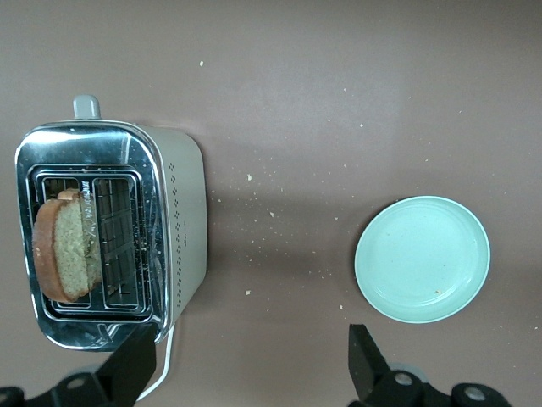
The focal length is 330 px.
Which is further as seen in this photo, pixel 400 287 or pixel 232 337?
pixel 232 337

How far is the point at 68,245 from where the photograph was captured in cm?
30.7

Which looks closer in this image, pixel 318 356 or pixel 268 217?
pixel 268 217

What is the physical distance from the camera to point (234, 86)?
0.475m

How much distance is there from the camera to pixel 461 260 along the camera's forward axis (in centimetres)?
49.8

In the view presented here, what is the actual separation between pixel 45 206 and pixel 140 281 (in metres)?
0.113

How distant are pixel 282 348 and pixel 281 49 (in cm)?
46.6

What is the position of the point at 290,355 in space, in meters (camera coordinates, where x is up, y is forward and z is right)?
(-0.249, 0.548, 0.027)

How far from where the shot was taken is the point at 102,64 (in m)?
0.478

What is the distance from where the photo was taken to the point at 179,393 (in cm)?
57.1

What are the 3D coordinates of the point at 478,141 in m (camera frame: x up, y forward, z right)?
(0.096, 0.472, 0.298)

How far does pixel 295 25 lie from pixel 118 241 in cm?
36.9

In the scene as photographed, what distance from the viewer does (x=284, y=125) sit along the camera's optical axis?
0.482 m

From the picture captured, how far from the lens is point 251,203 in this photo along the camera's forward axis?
0.505 m

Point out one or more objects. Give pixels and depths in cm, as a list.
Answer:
- toaster (182,230): 38.0 cm

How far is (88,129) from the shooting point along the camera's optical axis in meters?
0.313

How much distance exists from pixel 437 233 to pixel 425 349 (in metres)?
0.199

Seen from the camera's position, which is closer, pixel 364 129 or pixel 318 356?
pixel 364 129
